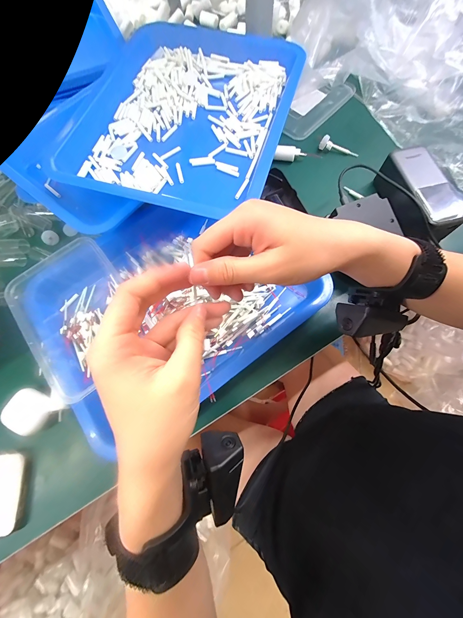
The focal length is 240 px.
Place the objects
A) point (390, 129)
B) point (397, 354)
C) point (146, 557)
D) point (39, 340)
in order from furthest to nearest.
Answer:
point (397, 354) > point (390, 129) > point (39, 340) > point (146, 557)

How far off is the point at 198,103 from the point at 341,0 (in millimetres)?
277

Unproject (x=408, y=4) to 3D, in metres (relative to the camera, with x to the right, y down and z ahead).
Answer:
(0.310, -0.531, 0.426)

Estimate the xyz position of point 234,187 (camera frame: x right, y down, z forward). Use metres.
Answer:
(0.004, -0.151, 0.305)

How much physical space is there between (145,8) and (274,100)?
0.48 m

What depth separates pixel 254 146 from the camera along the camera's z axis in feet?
1.06

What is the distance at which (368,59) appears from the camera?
13.90 inches

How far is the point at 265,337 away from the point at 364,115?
0.39 metres

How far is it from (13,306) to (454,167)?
0.64m

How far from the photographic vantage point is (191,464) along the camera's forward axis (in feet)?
0.60

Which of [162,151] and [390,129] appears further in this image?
[390,129]

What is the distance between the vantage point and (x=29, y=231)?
14.96 inches

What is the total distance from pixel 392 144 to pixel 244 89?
0.825ft

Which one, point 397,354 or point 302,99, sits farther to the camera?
point 397,354

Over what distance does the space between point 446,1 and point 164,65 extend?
15.96 inches

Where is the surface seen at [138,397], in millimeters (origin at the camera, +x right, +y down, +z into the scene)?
(-50, 47, 131)

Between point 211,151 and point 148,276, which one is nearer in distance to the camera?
point 148,276

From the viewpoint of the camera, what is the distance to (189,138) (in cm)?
33.1

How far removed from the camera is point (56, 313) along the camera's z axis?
1.071 ft

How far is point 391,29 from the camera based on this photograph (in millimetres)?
396

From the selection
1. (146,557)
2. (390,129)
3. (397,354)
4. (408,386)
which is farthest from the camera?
(408,386)

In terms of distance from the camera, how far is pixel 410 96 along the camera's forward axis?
0.37 meters

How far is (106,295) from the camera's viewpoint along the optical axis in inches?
13.24
